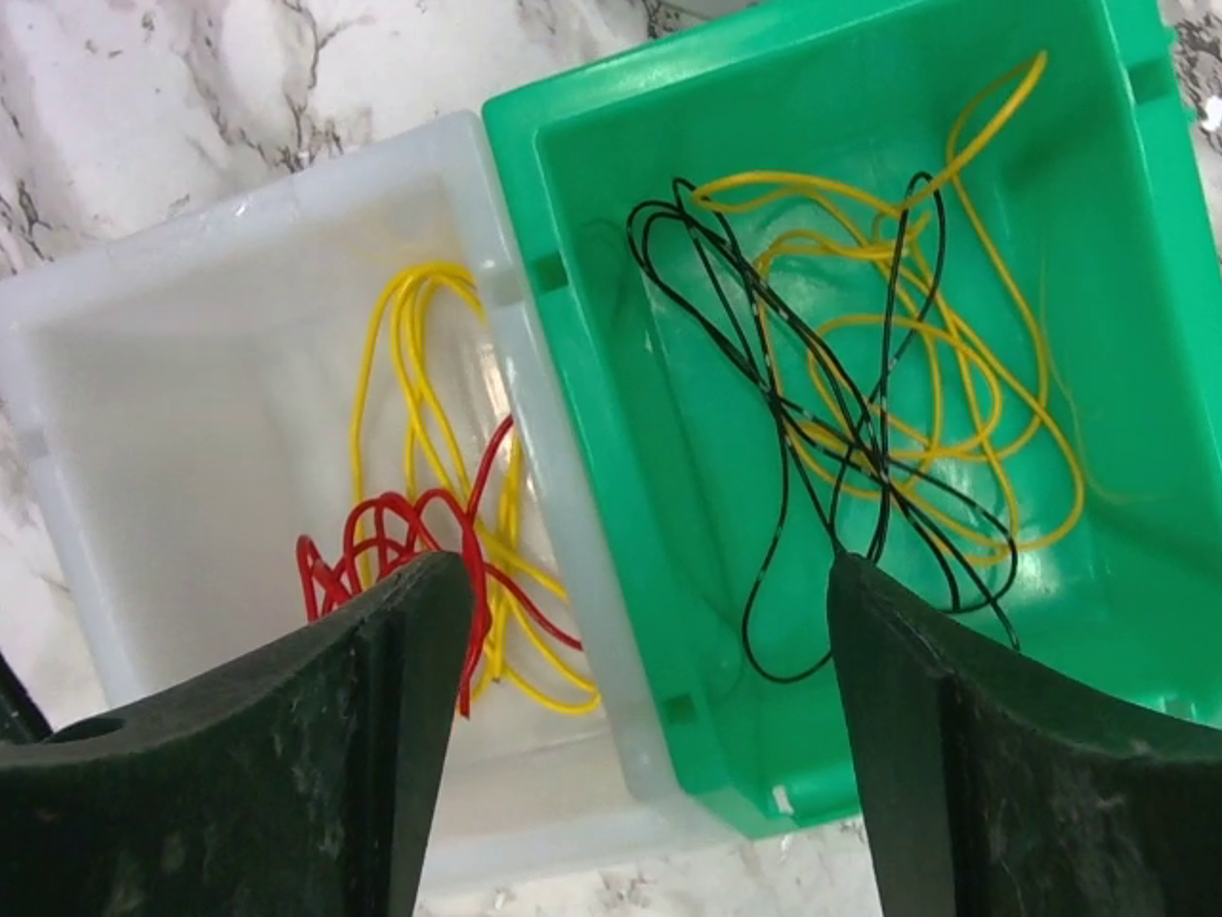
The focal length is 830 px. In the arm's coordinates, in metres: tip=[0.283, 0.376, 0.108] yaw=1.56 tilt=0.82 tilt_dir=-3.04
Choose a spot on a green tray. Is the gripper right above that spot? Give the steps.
Green tray: pixel (820, 86)
Where the gripper would land: (656, 556)
Offset right in the picture ≈ 0.033 m
Offset up in the picture ≈ 0.092 m
Picture right, in the arm's axes = (cos(yaw), sin(yaw)) = (cos(1.56), sin(1.56)) = (0.011, 1.000)
Picture up, in the arm's axes = (-sin(yaw), cos(yaw)) = (-1.000, 0.011)
Move = offset right * picture right + offset up * picture up = 0.033 * (0.011, 1.000) + 0.092 * (-1.000, 0.011) = (-0.092, 0.034) m
Goal = tip + move = (0.283, 0.376) + (-0.092, 0.034) = (0.191, 0.410) m
Length of the move = sqrt((-0.092)^2 + 0.034^2) = 0.098 m
Lined up (within 0.02 m)? 0.098 >= 0.02, so no
